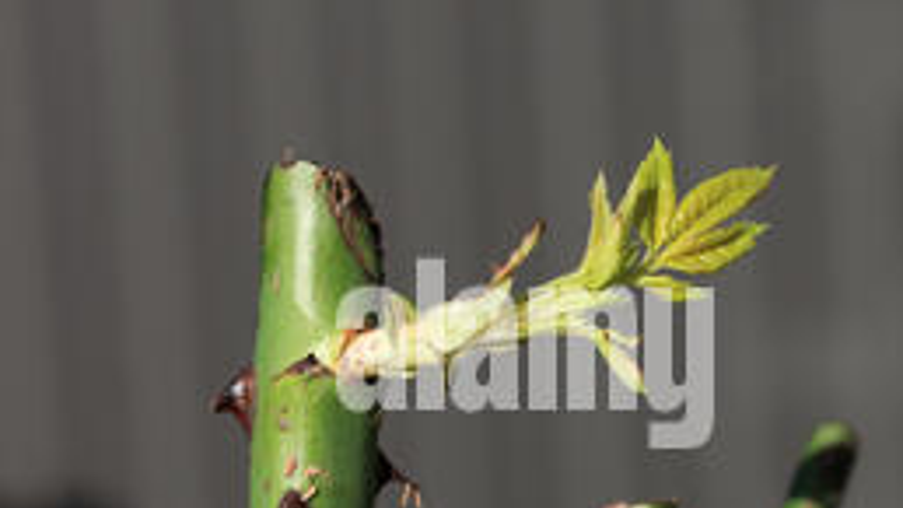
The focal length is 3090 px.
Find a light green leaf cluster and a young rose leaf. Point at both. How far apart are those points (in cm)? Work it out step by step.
Light green leaf cluster: at (579, 296), depth ≈ 37.6 cm
Young rose leaf: at (712, 246), depth ≈ 38.2 cm
Offset across the image ≈ 1.8 cm
Depth offset = 38.2 - 37.6 = 0.6 cm
Distance = sqrt(offset across the image^2 + depth offset^2) = sqrt(1.8^2 + 0.6^2) = 1.9 cm
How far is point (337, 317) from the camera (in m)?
0.373
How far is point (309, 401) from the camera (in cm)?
37.2
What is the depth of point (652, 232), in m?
0.376
